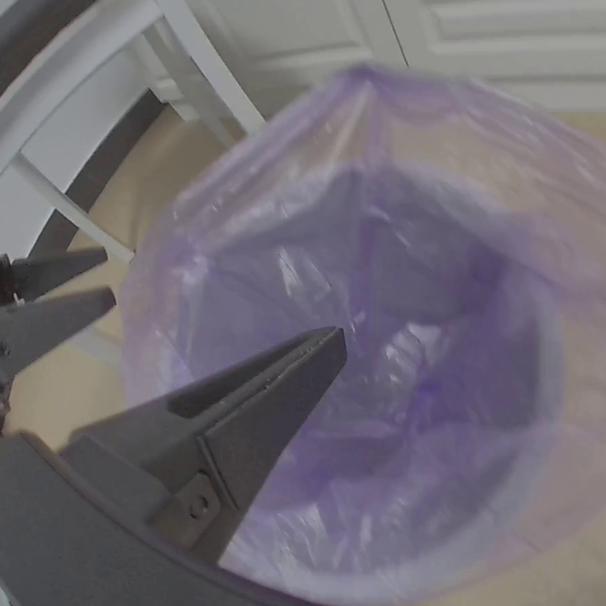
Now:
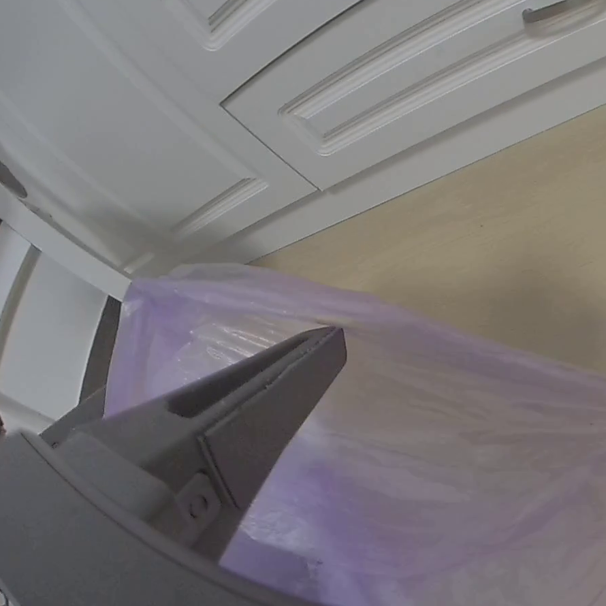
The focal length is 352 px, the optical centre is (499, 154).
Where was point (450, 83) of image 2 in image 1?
[567, 42]
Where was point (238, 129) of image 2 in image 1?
[376, 0]
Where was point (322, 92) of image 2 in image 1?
[466, 2]
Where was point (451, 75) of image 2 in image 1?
[571, 37]
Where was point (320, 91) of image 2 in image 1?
[464, 1]
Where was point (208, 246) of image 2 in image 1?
[277, 87]
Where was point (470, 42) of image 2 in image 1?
[600, 19]
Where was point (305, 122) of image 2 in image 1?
[437, 19]
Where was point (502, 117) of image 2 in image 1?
[589, 86]
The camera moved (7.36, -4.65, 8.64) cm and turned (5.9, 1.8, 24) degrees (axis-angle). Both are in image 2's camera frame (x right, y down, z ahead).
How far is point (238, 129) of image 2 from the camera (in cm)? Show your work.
Same point in image 1: (376, 0)
Lens distortion: too large to triangulate
Depth ≈ 37.1 cm
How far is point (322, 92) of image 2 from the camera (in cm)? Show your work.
Same point in image 1: (466, 2)
Lens distortion: too large to triangulate
Depth ≈ 36.7 cm
